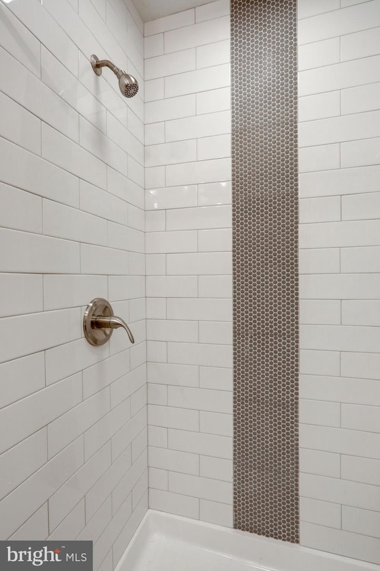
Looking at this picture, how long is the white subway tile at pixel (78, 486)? approximately 289 millimeters
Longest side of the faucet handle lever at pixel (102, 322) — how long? approximately 185 millimeters
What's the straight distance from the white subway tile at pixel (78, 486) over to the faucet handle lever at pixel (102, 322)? approximately 486 millimeters
